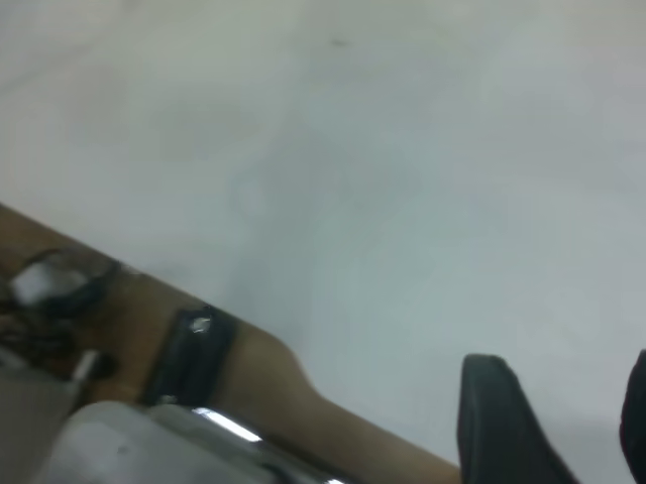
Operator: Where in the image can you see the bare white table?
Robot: (404, 182)
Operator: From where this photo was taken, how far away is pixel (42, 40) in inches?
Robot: 23.0
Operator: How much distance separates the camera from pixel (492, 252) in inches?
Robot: 17.5
